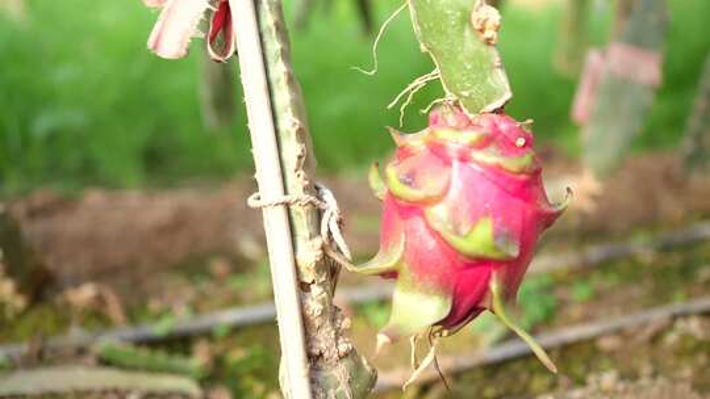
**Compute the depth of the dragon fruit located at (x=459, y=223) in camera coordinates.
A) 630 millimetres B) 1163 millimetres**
A

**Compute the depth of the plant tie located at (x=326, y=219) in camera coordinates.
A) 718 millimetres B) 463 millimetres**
A

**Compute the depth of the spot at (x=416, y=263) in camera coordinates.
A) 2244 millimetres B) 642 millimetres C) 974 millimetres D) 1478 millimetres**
B

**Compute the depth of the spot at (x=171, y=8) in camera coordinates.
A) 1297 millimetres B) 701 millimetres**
B

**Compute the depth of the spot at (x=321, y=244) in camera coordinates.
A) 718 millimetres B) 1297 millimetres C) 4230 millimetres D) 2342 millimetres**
A

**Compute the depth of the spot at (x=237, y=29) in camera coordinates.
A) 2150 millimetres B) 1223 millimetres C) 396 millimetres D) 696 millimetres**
D

